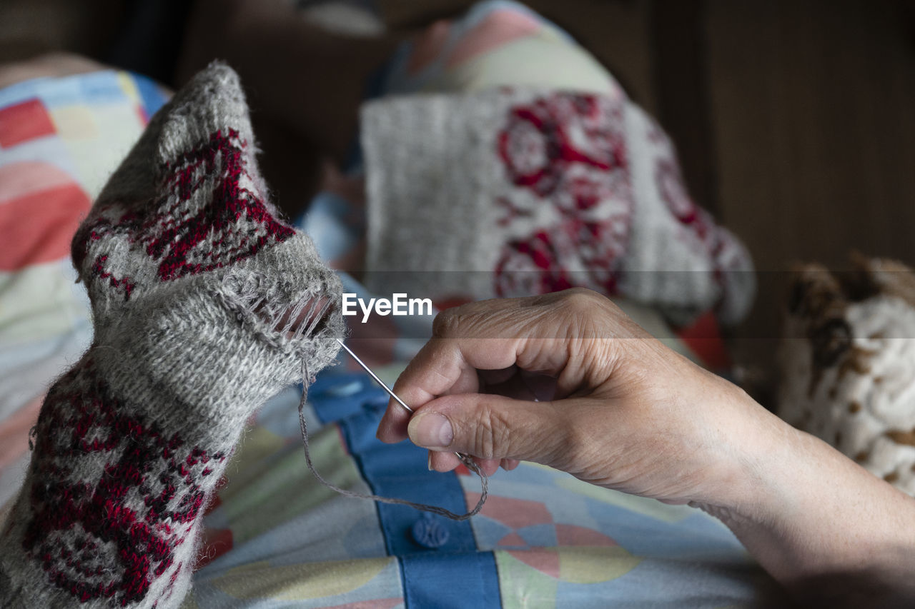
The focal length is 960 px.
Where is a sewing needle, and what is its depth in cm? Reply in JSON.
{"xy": [388, 388], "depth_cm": 32.9}
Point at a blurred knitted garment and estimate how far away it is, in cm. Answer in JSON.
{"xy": [541, 203], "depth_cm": 55.8}
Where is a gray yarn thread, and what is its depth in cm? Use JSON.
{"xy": [379, 497], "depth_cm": 35.5}
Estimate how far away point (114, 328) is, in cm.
30.9
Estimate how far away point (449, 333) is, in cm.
32.5
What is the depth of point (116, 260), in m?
0.313
